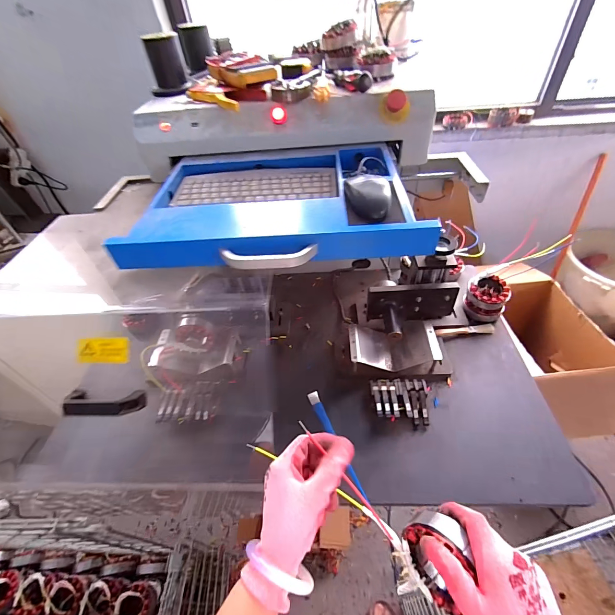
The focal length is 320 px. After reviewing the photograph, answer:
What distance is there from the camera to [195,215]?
50.1 cm

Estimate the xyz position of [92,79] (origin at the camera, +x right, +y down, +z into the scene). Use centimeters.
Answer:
(-112.2, -118.7, 166.9)

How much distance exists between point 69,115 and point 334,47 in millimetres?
1647

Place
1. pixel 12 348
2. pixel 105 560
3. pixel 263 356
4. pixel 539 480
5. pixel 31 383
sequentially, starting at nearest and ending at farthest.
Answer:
pixel 539 480, pixel 263 356, pixel 105 560, pixel 12 348, pixel 31 383

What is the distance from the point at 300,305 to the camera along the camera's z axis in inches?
33.48

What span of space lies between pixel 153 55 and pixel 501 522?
173.0cm

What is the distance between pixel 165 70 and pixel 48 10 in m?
1.382

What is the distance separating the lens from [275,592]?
27.4 centimetres

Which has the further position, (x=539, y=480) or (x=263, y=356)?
(x=263, y=356)

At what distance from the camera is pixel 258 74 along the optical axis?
627mm

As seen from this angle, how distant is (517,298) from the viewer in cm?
135.9

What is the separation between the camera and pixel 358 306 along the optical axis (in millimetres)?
821

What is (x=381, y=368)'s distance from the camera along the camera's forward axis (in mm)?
666

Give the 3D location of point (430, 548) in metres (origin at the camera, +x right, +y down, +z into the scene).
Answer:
(0.118, 0.229, 0.305)

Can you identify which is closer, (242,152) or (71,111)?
(242,152)

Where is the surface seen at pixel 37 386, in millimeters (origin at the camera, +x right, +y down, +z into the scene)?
(-1246, 365, 1481)

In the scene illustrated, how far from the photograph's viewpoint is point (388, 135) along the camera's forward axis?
2.047 feet

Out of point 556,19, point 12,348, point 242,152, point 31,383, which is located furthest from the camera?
point 31,383

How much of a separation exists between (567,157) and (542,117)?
19.1 cm

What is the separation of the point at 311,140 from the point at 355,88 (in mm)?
129

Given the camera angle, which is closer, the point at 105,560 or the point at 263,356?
the point at 263,356

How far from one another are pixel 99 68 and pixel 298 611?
254.8 centimetres

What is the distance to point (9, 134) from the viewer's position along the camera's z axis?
57.00 inches
